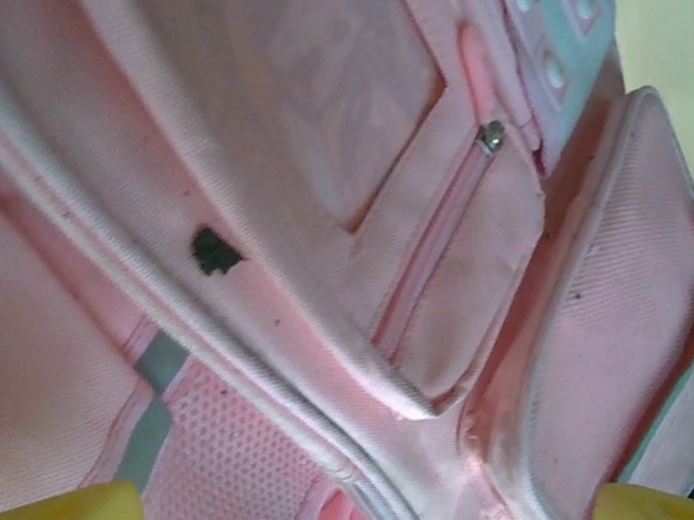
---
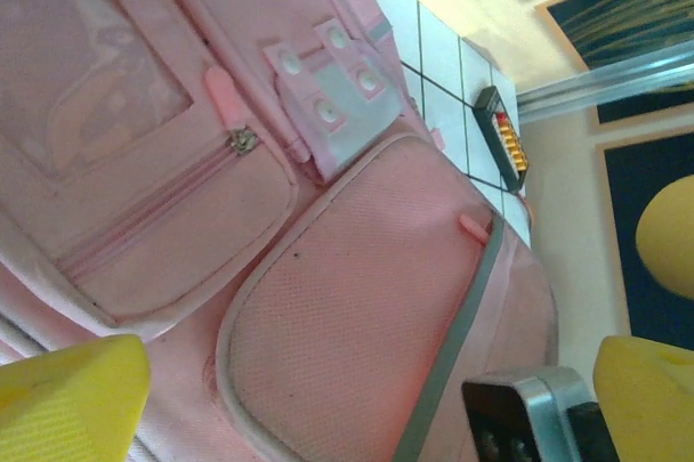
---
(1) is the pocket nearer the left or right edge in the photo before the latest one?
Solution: right
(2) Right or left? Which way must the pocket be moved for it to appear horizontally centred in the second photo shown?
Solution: right
